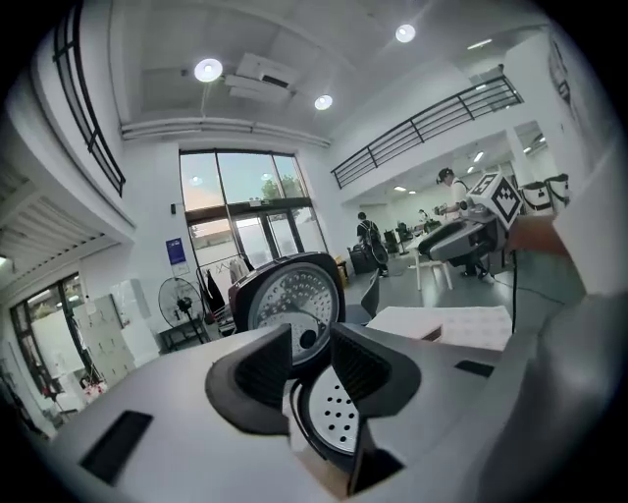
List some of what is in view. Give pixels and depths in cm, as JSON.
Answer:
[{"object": "raised lid", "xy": [284, 300], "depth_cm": 29.8}]

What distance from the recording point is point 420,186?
4781 millimetres

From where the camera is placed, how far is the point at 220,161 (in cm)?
315.2

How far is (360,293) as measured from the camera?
2984 mm

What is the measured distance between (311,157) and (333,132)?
144.4 centimetres

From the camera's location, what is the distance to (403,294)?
7.294ft

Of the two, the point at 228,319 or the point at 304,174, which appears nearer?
the point at 228,319

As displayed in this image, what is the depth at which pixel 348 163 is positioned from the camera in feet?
15.522

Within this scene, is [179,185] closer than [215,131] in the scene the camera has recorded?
Yes

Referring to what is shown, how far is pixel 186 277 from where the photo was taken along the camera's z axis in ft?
7.260

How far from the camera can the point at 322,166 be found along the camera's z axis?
5.064 m

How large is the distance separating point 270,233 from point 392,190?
15.808ft

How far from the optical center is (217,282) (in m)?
2.667

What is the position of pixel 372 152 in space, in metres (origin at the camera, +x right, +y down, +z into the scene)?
(1.985, -3.154, 3.981)

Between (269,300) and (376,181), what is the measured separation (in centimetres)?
510.8

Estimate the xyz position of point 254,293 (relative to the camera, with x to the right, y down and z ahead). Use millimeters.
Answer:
(-98, 74, 251)

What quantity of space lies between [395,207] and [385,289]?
4526 mm

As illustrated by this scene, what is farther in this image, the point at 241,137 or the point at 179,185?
the point at 241,137
